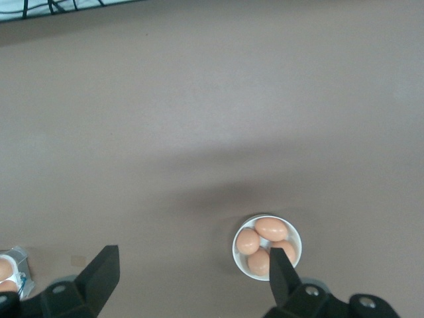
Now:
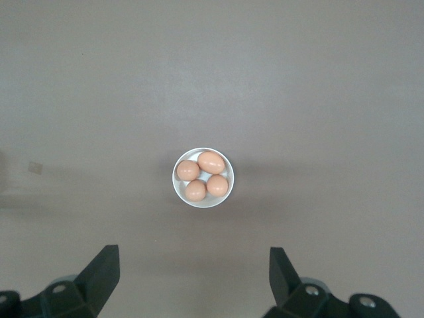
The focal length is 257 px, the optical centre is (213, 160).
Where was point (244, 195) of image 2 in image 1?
[310, 254]
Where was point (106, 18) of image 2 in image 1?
[132, 93]
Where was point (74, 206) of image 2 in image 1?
[126, 295]
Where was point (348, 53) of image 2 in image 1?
[399, 84]
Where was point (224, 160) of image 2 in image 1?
[286, 224]
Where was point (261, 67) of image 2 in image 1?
[307, 115]
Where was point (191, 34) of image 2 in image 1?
[225, 93]
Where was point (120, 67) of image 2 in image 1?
[154, 141]
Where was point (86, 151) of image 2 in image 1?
[130, 235]
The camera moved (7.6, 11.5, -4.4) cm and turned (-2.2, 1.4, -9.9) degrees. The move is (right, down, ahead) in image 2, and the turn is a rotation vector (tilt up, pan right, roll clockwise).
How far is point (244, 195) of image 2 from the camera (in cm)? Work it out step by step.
In image 1: (310, 254)
Lens distortion: small
With the camera's turn undone = (310, 254) rotated by (2.2, -1.4, 9.9) degrees = (285, 257)
Parallax in y = 257 - 195 = 62 px
Pixels from centre = 257 - 160 = 97 px
Depth = (focal length · move down - pixels from centre · move ahead) / parallax = (257 · 11.5 - 97 · (-4.4)) / 62 = (2955.5 - (-426.8)) / 62 = 3382.3 / 62 = 54.6 cm
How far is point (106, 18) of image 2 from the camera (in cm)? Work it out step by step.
In image 1: (132, 93)
Lens distortion: small
With the camera's turn undone = (132, 93) rotated by (2.2, -1.4, 9.9) degrees = (138, 68)
Parallax in y = 68 - 18 = 50 px
Pixels from centre = 68 - 160 = -92 px
Depth = (focal length · move down - pixels from centre · move ahead) / parallax = (257 · 11.5 - (-92) · (-4.4)) / 50 = (2955.5 - 404.8) / 50 = 2550.7 / 50 = 51.0 cm
